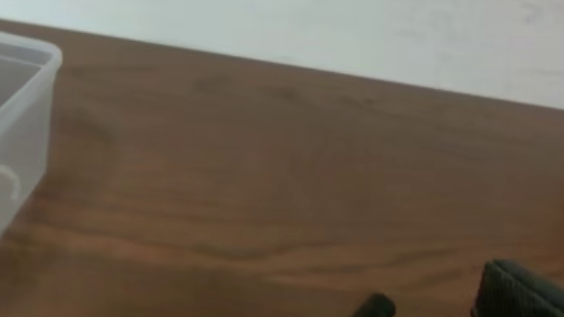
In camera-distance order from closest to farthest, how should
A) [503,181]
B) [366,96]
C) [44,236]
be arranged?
[44,236] < [503,181] < [366,96]

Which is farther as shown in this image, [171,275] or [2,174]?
[171,275]

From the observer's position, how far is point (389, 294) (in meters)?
0.35

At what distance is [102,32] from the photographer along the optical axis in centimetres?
55.9

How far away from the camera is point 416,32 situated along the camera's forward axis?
59.6 centimetres

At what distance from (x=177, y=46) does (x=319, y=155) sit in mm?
228

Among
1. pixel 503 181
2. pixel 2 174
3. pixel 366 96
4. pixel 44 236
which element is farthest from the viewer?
pixel 366 96

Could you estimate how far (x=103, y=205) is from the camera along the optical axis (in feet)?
1.16

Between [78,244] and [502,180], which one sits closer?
[78,244]

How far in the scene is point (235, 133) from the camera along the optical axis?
468 millimetres

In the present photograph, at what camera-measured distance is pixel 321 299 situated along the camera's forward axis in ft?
1.09

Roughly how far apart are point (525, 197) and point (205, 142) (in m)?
0.30

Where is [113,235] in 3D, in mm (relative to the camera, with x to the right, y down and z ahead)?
(-113, 51, 333)

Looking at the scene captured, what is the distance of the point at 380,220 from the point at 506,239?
106 mm

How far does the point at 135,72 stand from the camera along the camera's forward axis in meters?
0.52

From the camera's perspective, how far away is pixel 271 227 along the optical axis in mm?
376

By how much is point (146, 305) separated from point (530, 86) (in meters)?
0.56

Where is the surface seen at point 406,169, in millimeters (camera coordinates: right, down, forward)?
(114, 9, 485)

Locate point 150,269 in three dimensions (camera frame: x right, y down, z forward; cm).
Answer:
(-8.3, 6.9, 31.8)

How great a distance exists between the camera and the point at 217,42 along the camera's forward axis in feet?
1.89

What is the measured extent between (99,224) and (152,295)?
0.07m

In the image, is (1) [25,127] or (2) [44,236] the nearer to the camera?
(1) [25,127]

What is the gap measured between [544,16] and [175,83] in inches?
16.85
